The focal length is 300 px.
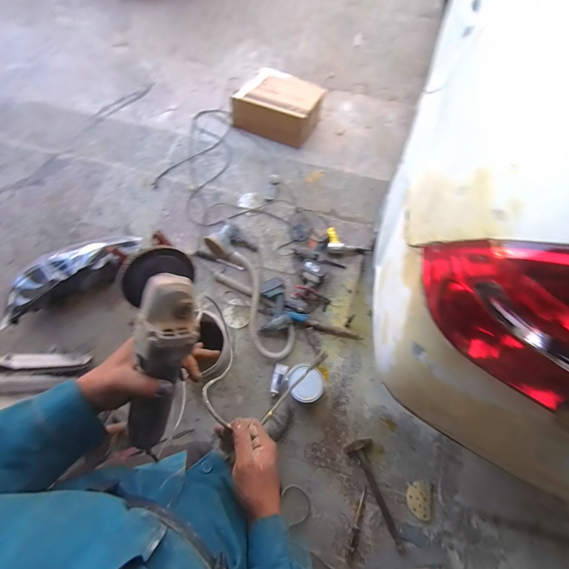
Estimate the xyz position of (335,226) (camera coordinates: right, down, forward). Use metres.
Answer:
(0.278, -0.315, 1.644)

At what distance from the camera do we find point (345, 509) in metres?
1.237

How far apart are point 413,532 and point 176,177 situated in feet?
6.664

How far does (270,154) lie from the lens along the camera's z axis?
71.34 inches

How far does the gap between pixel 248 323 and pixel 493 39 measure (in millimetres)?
1306

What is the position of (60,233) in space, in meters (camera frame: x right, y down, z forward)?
(-1.206, -0.274, 1.634)

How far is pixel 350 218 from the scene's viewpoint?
5.445ft

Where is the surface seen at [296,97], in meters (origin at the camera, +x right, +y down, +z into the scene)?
(0.075, -1.173, 1.898)

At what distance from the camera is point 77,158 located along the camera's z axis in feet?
5.859

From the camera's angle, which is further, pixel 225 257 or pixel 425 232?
pixel 225 257

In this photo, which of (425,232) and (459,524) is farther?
(459,524)

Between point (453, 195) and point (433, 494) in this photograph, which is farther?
point (433, 494)

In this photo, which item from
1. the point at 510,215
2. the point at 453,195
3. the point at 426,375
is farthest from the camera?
the point at 426,375

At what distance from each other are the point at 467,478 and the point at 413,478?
224 mm

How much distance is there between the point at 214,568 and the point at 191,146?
6.426 ft

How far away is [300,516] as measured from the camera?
1223 millimetres

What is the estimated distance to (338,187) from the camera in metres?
1.743

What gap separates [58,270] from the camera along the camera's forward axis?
53.50 inches

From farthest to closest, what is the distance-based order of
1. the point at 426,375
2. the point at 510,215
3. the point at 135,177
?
1. the point at 135,177
2. the point at 426,375
3. the point at 510,215

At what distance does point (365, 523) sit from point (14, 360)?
1.456 meters

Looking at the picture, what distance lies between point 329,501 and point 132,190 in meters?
1.834

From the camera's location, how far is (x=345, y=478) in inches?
49.98

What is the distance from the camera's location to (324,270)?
5.039 ft
